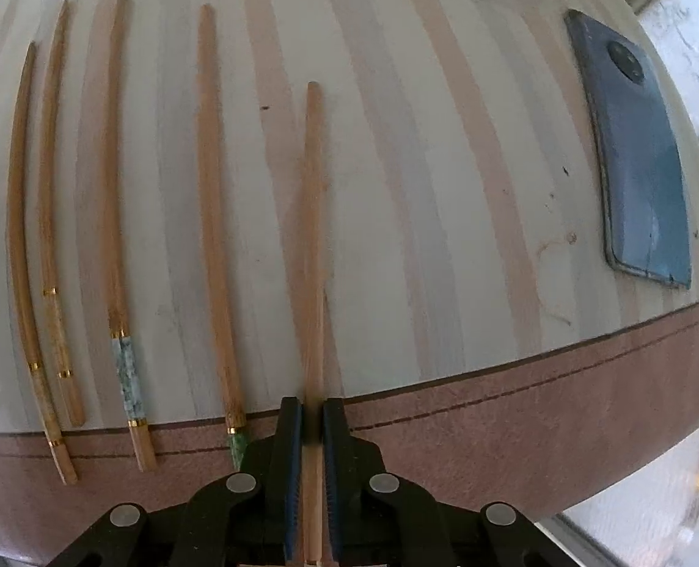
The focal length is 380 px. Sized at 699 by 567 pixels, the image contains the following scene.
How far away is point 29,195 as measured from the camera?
0.395ft

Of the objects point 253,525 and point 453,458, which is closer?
point 253,525

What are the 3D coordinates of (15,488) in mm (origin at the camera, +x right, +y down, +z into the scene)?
(-160, 97, 106)

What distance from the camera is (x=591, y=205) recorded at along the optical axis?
0.476 ft

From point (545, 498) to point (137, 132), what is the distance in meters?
0.237

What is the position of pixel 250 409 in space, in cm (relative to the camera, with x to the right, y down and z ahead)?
(-3.4, 4.4, 12.3)

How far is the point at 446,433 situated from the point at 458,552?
0.231ft

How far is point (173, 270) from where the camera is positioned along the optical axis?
12.4cm

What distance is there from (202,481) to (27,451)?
0.090 meters

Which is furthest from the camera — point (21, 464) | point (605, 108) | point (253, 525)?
point (605, 108)

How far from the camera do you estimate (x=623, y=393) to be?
0.141 meters

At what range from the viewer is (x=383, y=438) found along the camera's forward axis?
127mm

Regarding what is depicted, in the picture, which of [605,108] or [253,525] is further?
[605,108]

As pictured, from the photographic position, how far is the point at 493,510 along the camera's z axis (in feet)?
0.210

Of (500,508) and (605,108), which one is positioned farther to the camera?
(605,108)

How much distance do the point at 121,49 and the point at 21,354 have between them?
15.0cm

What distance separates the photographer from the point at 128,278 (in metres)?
0.122

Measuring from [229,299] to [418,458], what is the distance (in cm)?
9.0

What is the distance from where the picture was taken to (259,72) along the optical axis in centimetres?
13.5

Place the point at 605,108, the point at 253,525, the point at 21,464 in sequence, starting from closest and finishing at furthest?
1. the point at 253,525
2. the point at 21,464
3. the point at 605,108

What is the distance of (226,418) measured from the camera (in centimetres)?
12.1

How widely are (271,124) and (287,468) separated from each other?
118 millimetres

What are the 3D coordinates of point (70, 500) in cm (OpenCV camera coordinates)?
(-12.1, 9.4, 11.0)
